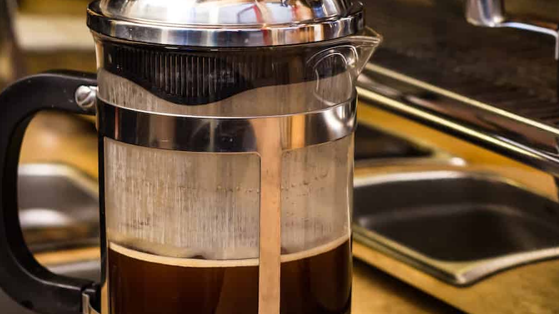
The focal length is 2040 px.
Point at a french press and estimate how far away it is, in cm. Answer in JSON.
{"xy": [207, 198], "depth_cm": 82.2}
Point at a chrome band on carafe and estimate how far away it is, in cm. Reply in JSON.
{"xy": [226, 130], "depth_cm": 80.7}
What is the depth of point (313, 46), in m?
0.808
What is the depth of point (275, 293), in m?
0.828
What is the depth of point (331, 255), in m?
0.855
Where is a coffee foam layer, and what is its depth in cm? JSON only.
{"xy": [223, 264], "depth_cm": 82.6}
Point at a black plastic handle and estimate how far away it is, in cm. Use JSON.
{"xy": [4, 194], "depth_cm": 88.0}
